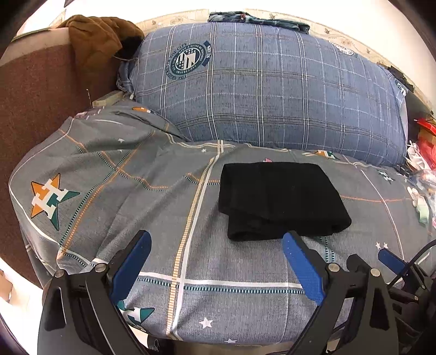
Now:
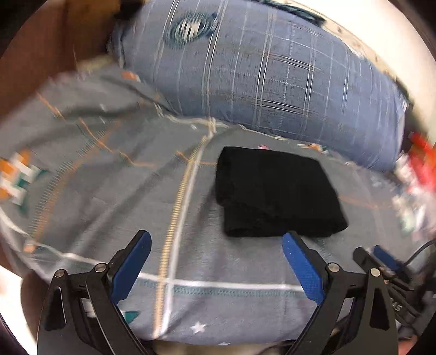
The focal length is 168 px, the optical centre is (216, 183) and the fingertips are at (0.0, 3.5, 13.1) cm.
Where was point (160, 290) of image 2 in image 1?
[173, 289]
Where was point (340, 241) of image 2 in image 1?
[344, 238]
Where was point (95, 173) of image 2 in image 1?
[117, 194]
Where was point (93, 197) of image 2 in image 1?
[116, 214]
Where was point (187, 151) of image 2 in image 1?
[197, 173]
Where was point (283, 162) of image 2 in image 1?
[283, 171]
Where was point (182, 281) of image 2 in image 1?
[192, 280]
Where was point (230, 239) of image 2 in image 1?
[234, 243]
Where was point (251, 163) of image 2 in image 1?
[249, 176]
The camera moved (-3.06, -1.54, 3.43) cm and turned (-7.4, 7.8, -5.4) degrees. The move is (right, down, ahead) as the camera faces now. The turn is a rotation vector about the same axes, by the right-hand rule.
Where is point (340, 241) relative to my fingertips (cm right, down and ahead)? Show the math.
In image 1: (344, 238)
Lens distortion: large, but it has little effect on this depth
With the camera's turn undone = (344, 238) rotated by (7.4, -7.8, 5.4) degrees = (304, 221)
Parallax in x = 304 − 340 = -36 px
Pixels from centre = 304 − 216 = 88 px
Depth = (focal length × move right − pixels from centre × move ahead) / parallax = (168 × (-3.06) − 88 × 3.43) / (-36) = (-514.08 − 301.84) / (-36) = -815.92 / (-36) = 22.7 cm
Right of the camera ≈ 22.2 cm
Down from the camera ≈ 10.3 cm
From the fingertips = (right, down, depth) − fingertips = (22.2, 10.3, 22.7) − (0.0, 3.5, 13.1) = (22.2, 6.8, 9.6) cm
Between the fingers? no
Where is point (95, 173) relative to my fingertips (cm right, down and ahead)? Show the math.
In image 1: (117, 194)
Lens distortion: too large to triangulate
Estimated depth ≈ 21.4 cm
Right of the camera ≈ -19.2 cm
Down from the camera ≈ -1.6 cm
From the fingertips = (right, down, depth) − fingertips = (-19.2, -1.6, 21.4) − (0.0, 3.5, 13.1) = (-19.2, -5.1, 8.3) cm
Between the fingers? no
